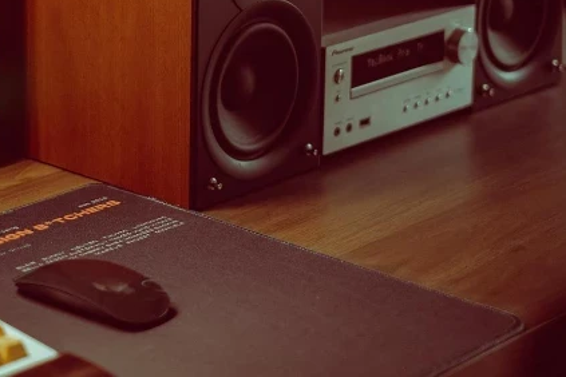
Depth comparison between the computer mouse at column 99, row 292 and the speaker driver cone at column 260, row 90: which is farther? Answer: the speaker driver cone
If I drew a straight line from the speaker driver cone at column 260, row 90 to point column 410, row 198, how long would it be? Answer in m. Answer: around 0.149 m
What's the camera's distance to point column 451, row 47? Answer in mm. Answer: around 1969 mm
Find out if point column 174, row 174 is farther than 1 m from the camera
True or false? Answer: true
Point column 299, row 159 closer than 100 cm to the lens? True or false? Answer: false
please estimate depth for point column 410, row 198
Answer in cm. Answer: around 179.4 cm
